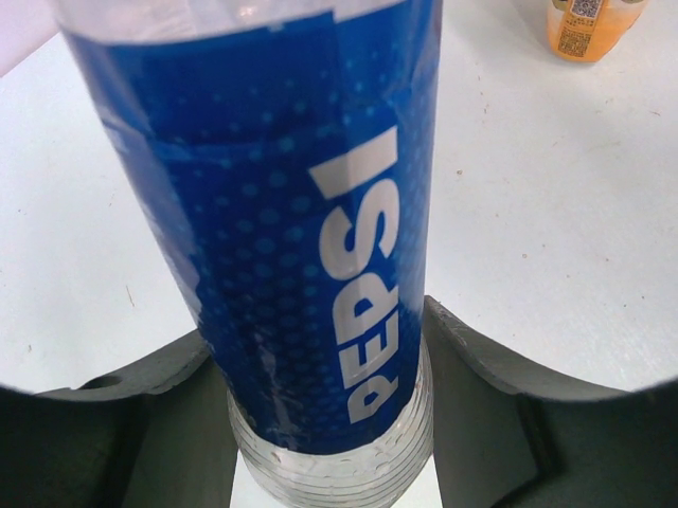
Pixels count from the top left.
For point (571, 269) and point (25, 432), whose distance to the camera is larger? Point (571, 269)
Straight-line distance, point (25, 432) to point (76, 314)? 462 millimetres
Point (660, 131) is how far from the camera? 299 millimetres
which one closer to camera, point (76, 314) or point (612, 276)? Point (612, 276)
